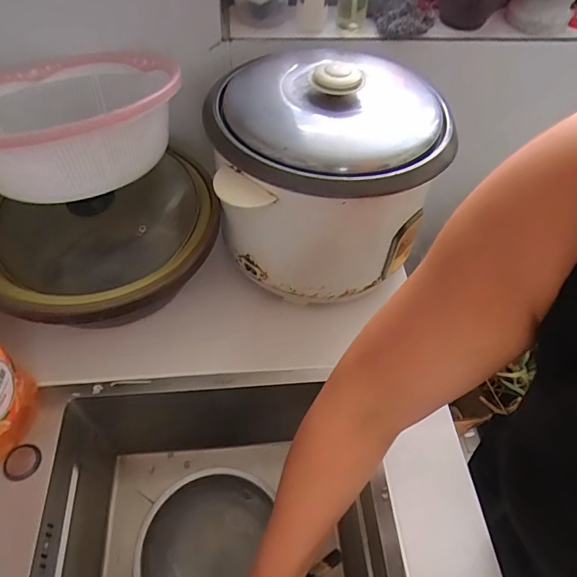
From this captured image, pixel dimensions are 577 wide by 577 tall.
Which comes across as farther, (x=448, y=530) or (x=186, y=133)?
(x=186, y=133)

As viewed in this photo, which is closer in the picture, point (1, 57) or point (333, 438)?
point (333, 438)

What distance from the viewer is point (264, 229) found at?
1.767 feet

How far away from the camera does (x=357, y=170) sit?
18.54 inches

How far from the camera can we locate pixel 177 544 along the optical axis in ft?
1.940

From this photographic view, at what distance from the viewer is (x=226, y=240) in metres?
0.620

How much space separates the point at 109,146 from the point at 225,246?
202 millimetres

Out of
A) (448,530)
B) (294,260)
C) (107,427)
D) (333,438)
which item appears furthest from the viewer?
(107,427)

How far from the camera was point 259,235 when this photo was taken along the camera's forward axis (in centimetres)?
55.4

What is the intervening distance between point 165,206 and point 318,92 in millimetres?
274

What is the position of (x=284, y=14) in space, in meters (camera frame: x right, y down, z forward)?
(-0.006, -0.418, 0.685)

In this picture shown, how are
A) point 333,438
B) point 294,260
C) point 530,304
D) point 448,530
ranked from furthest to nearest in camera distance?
point 294,260
point 448,530
point 333,438
point 530,304

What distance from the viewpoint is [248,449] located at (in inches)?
28.56

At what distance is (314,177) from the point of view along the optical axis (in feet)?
1.493

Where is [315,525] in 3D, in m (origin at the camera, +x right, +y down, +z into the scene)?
(0.024, 0.218, 0.412)

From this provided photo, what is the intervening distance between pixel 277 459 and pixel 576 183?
0.618 m

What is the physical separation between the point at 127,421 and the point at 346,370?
15.24 inches

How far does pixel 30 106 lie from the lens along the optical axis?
65.1cm

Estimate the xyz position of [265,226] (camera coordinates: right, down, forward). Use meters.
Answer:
(-0.028, -0.074, 0.534)

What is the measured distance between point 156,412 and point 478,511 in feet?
1.356

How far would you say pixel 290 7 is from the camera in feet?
2.283

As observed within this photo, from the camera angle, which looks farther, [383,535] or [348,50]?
[348,50]

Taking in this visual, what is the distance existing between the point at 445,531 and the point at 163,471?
0.434 metres
